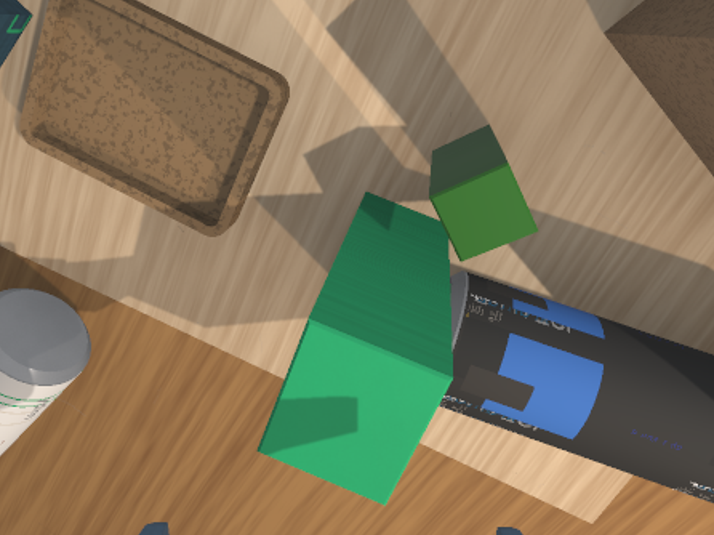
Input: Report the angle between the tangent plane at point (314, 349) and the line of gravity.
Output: about 90°
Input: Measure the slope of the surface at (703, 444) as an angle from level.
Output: about 14°
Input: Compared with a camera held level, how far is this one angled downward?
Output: about 66°
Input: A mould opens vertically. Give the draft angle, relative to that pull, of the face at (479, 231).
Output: about 90°
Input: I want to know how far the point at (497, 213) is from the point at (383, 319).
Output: about 4.7 cm
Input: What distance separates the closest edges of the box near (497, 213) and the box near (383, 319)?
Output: about 1.1 cm
